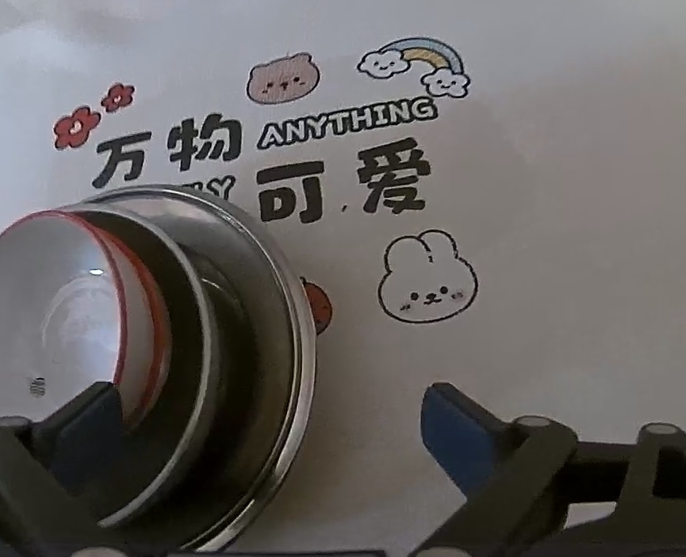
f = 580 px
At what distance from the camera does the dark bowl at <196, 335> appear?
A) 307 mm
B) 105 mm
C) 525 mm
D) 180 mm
D
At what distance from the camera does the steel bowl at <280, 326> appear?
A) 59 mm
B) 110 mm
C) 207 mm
C
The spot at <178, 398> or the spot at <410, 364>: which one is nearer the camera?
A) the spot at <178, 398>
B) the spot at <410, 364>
A
